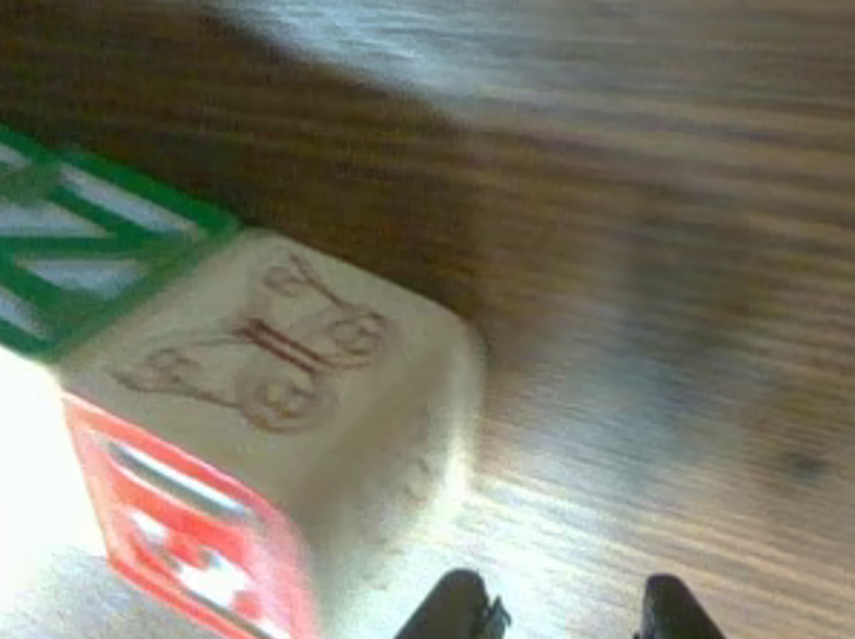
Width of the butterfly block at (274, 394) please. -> Probably around 0.040 m.
